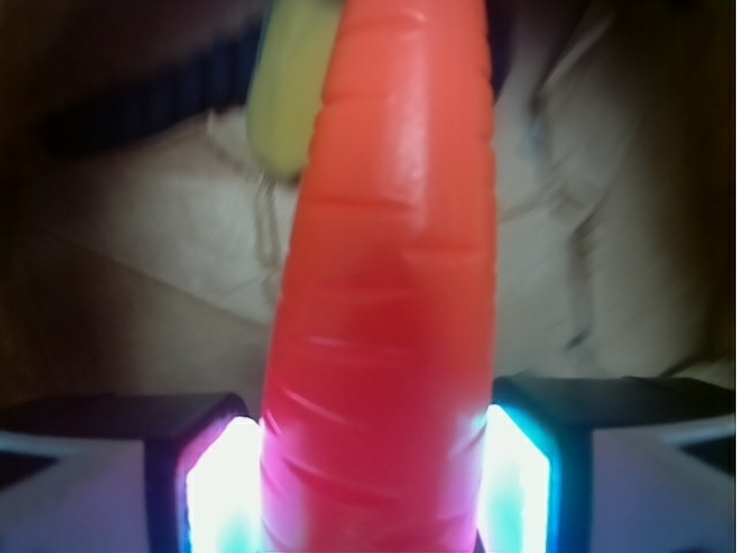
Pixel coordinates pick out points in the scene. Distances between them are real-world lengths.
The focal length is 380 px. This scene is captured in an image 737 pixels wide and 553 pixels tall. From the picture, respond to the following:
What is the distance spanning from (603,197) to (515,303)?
0.170 feet

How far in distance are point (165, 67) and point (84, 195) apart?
48 mm

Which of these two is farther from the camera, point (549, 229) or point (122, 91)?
point (549, 229)

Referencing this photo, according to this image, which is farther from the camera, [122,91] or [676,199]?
[676,199]

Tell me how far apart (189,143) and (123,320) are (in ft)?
0.211

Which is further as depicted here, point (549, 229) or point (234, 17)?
point (549, 229)

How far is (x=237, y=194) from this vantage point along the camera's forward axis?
121mm

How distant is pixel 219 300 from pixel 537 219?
117 mm

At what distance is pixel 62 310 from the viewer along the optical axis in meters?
0.126

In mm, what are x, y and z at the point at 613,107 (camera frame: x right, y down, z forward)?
(96, -64, 131)

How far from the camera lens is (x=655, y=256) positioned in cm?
14.0

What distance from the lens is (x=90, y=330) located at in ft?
0.419

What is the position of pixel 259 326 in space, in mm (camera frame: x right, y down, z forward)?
(-32, 16, 133)

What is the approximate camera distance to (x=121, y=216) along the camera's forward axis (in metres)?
0.120

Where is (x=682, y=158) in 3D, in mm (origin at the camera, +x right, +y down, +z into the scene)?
(127, -47, 133)

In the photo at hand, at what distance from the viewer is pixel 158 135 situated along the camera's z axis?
0.372ft

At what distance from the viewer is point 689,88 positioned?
0.126m

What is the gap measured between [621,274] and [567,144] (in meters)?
0.054

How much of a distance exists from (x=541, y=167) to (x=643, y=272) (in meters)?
0.059

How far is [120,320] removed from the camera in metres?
0.128

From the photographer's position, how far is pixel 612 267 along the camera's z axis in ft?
0.460
